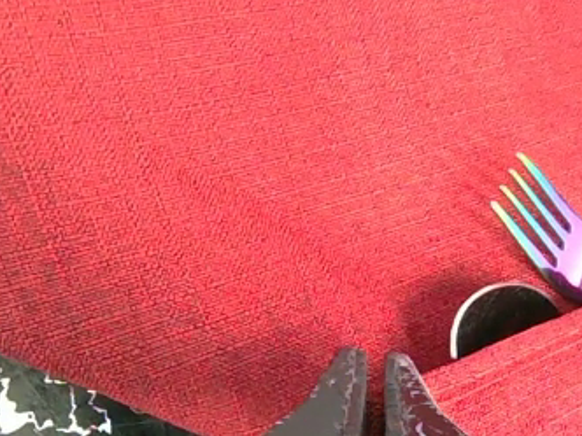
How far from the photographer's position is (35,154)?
0.503 ft

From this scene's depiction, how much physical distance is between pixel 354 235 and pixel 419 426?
8.4cm

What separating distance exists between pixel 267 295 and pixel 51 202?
51 millimetres

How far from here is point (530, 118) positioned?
20.4cm

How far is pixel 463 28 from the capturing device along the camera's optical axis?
199mm

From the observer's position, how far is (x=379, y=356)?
0.171 m

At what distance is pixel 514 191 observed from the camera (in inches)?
7.80

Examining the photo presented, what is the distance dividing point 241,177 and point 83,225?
0.129ft

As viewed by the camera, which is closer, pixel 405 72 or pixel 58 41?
pixel 58 41

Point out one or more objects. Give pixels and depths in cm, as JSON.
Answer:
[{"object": "silvery spoon bowl", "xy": [502, 317], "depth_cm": 18.0}, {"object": "teal-purple fork", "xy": [558, 230], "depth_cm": 19.8}]

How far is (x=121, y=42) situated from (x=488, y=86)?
10.2 centimetres

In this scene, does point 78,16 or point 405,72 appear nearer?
point 78,16

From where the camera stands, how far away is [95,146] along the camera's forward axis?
0.159 metres

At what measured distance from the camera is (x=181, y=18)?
0.570 ft

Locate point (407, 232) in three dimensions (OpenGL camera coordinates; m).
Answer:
(0.032, -0.004, -0.187)

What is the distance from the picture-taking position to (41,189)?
15.2 centimetres

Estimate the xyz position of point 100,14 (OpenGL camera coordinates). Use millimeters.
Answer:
(-42, 45, -166)
